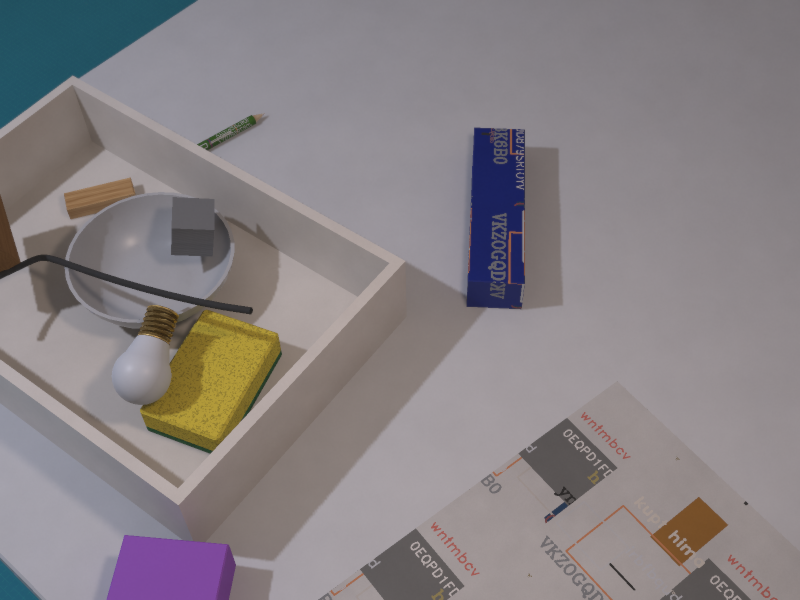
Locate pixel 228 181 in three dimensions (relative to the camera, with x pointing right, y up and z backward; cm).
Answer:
(-14.7, 10.2, -90.6)

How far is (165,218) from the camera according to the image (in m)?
0.93

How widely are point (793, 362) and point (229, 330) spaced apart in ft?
1.51

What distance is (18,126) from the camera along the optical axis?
3.069 ft

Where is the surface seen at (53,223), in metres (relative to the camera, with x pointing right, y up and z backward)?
(-0.316, 0.070, -0.960)

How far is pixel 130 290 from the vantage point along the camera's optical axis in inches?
35.71

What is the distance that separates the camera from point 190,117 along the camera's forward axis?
1045 millimetres

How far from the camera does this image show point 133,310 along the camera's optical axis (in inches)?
35.18

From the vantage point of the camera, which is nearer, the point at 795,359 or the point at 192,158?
the point at 795,359

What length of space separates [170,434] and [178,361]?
2.28 inches

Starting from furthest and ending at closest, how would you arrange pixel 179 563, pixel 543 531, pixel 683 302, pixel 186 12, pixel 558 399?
pixel 186 12, pixel 683 302, pixel 558 399, pixel 543 531, pixel 179 563

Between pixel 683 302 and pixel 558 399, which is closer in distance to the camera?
pixel 558 399

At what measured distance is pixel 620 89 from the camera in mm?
1059

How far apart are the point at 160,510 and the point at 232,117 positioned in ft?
1.45

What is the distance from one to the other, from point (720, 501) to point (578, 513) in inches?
4.21

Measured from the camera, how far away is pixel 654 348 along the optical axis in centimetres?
87.0

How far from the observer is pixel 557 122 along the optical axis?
3.387 feet
